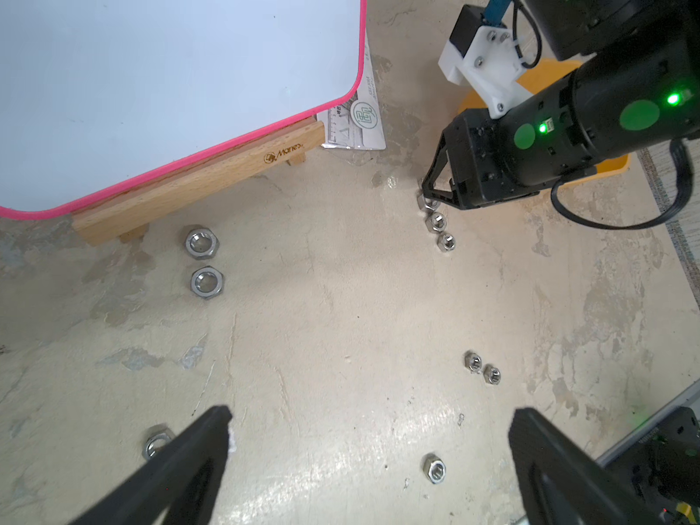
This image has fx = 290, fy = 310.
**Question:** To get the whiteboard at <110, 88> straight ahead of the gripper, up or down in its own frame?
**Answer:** Up.

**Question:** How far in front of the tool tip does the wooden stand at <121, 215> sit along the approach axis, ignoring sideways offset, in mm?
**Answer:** Roughly 122 millimetres.

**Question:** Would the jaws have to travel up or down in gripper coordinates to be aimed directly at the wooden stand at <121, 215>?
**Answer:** Up.

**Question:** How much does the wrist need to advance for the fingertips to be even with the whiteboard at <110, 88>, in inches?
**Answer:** Roughly 5 inches.

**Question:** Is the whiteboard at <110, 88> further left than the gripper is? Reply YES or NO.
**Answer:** YES.

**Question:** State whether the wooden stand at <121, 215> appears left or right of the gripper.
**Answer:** Left.

